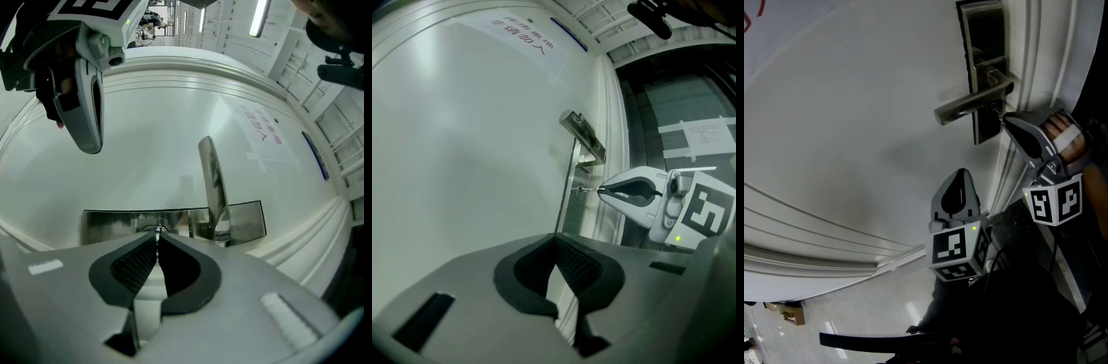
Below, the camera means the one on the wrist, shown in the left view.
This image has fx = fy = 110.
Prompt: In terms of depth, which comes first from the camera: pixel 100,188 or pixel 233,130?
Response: It's pixel 100,188.

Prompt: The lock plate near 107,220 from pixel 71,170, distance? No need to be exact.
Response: About 146 millimeters, straight-line.

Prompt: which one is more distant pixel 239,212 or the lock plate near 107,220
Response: Pixel 239,212.

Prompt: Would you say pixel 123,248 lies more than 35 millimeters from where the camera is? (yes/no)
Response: yes

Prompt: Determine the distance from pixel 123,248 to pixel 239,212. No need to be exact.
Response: Roughly 191 millimeters in a straight line.

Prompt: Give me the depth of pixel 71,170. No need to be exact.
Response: I'd say 156 millimeters.

